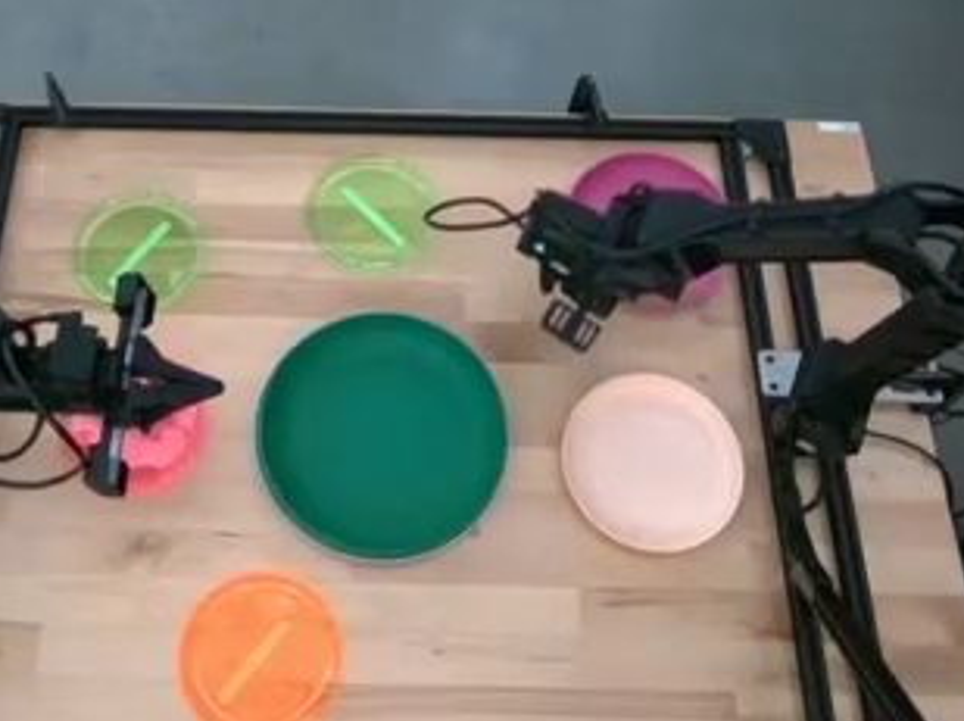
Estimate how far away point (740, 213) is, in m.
0.797
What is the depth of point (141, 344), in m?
0.812
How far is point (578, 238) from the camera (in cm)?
90.1
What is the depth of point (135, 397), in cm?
79.6
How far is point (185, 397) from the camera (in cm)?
81.1
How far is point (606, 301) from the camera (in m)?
1.022
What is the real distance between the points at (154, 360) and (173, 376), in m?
0.020
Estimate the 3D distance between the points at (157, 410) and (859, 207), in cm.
56.7
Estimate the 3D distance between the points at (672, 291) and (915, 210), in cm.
22.5
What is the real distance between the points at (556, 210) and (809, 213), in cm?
21.5
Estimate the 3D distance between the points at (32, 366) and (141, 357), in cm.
9.1
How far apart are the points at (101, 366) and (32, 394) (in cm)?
6.3
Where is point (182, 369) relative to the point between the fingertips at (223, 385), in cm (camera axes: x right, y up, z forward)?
-3.3, 1.3, -0.1
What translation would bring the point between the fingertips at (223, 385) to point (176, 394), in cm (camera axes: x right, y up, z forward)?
-3.7, -0.7, -1.0
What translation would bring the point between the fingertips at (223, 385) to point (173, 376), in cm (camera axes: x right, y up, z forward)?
-4.1, 0.8, -0.2
